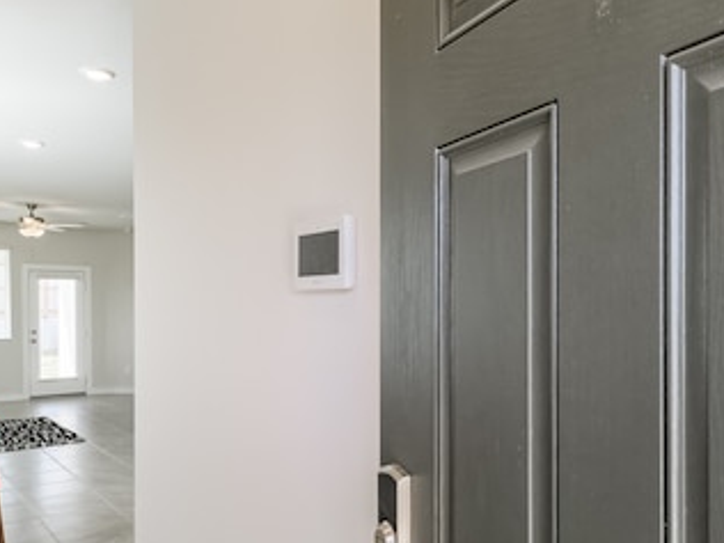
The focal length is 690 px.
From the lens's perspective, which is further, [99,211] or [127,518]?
[99,211]

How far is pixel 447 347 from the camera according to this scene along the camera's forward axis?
0.80 meters

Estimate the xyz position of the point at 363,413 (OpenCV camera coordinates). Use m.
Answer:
(0.00, 0.26, 1.26)

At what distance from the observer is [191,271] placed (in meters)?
2.04

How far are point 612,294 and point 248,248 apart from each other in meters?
1.24

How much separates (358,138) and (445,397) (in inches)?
25.5

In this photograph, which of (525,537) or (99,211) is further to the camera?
(99,211)

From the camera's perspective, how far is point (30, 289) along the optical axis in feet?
36.2

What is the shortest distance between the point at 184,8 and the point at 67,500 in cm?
428

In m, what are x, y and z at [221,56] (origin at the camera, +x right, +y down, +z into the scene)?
(-0.37, -0.56, 1.89)

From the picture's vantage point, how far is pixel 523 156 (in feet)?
2.26

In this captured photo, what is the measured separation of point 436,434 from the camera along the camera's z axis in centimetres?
81

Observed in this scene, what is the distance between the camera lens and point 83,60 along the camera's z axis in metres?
3.91

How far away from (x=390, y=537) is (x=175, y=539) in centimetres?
145

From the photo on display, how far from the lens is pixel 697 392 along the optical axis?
1.64ft

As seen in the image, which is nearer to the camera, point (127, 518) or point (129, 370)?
point (127, 518)

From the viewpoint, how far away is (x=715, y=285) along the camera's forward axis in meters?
0.50

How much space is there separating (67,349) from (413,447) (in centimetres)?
1173

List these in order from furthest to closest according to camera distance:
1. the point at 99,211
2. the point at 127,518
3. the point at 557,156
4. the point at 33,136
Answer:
the point at 99,211 → the point at 33,136 → the point at 127,518 → the point at 557,156

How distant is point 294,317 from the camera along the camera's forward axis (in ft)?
4.91

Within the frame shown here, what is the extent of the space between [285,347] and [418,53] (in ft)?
2.66

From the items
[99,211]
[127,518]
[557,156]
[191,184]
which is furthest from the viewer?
[99,211]

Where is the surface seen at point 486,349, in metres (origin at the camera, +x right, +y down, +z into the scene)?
(0.13, 0.09, 0.73)
